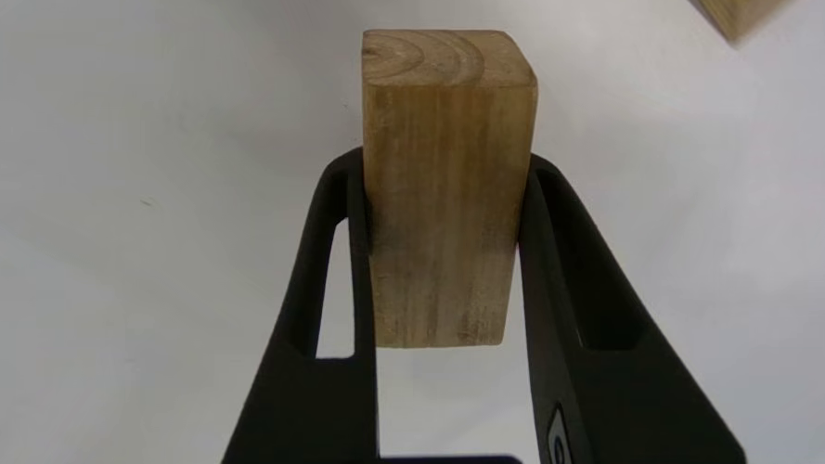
From this photo, how wide is the arched block? Tell me briefly. Answer: Best guess: 2.9 centimeters.
How far does the arched block extend at its longest? Tell me briefly. Answer: It's 6.4 centimeters long.
Depth reading at the arched block? Tell me briefly. Answer: The depth is 10.7 centimeters.
